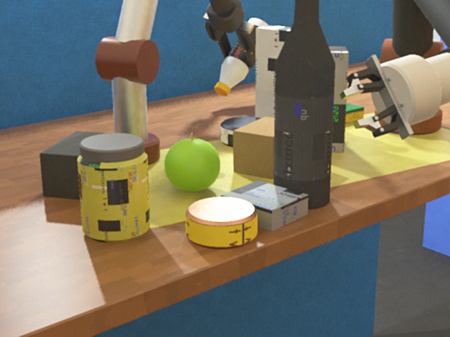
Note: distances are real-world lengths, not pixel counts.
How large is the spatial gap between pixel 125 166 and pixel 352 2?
123.6cm

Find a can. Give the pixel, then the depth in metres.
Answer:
(221, 222), 0.848 metres

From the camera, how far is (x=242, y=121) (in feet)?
4.157

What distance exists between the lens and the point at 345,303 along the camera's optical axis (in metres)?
2.220

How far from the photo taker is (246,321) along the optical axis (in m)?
1.946

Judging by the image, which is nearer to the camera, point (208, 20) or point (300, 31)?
point (300, 31)

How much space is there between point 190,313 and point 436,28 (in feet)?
3.301

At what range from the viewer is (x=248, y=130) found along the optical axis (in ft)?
3.623

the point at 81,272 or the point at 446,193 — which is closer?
the point at 81,272

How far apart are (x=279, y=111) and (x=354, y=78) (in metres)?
0.120

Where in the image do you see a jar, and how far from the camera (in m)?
[114, 187], 0.850 m

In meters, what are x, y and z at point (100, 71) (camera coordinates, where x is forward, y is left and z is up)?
(1.125, 0.186, 0.146)

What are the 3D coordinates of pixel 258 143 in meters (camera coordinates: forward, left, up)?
(1.086, -0.048, 0.036)

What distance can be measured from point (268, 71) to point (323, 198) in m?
0.378

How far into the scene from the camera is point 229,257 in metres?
0.840

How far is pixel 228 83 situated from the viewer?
147.4cm

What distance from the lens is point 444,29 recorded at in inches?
40.11

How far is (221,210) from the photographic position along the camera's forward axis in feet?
2.884

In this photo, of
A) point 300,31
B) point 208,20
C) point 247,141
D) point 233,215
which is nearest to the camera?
point 233,215
